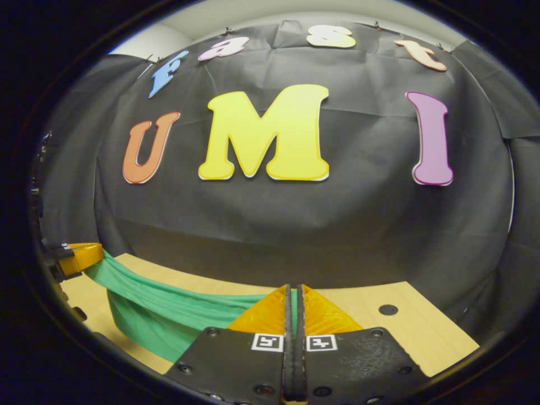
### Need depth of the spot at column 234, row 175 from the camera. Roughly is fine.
Maybe 44 centimeters.

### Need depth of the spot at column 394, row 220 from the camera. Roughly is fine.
Maybe 36 centimeters.

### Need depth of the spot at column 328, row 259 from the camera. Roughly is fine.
Maybe 42 centimeters.

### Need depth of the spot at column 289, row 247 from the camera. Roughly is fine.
Maybe 43 centimeters.

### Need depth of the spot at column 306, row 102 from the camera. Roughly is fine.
Maybe 39 centimeters.

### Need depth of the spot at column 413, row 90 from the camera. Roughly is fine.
Maybe 30 centimeters.

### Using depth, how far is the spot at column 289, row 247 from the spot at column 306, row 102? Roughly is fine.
Roughly 43 centimeters in a straight line.

